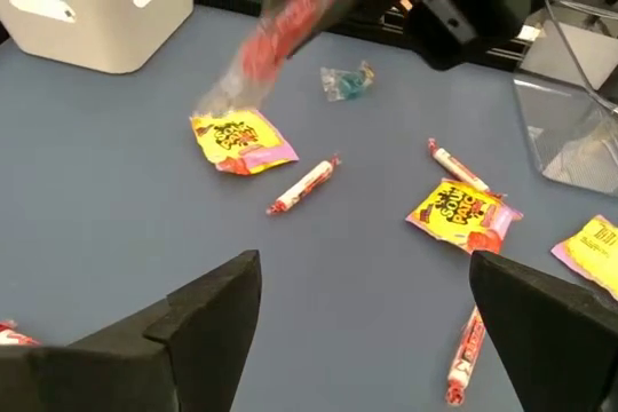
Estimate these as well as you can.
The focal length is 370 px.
Would shoving the yellow packet at (600, 253) leftward bring it closer to the middle of the picture?
[A] yes [B] no
A
A stop to keep the yellow packet at (600, 253) from being shoved away by the gripper should go on which side of the yellow packet at (600, 253), right or left, in the camera's view?
[A] right [B] left
A
